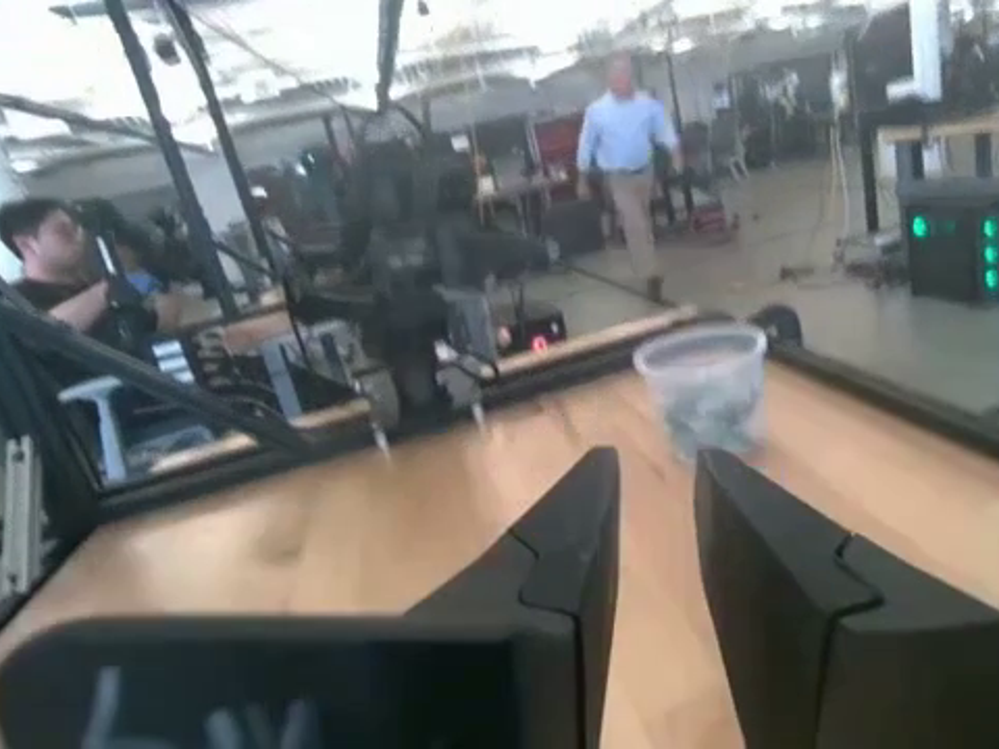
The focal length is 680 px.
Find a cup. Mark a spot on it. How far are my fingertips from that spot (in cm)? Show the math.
Where the fingertips would meet: pixel (662, 487), depth: about 10.9 cm
Cup: pixel (702, 385), depth: about 50.0 cm
Forward = object depth - fingertip depth = 50.0 - 10.9 = 39.1 cm
Right of the fingertips: about 6.8 cm
Down from the fingertips: about -0.8 cm
Straight-line distance = sqrt(forward^2 + right^2 + down^2) = sqrt(39.1^2 + 6.8^2 + (-0.8)^2) = 39.7 cm
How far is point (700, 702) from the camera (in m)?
0.313
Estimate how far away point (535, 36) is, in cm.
463.0
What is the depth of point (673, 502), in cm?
48.9
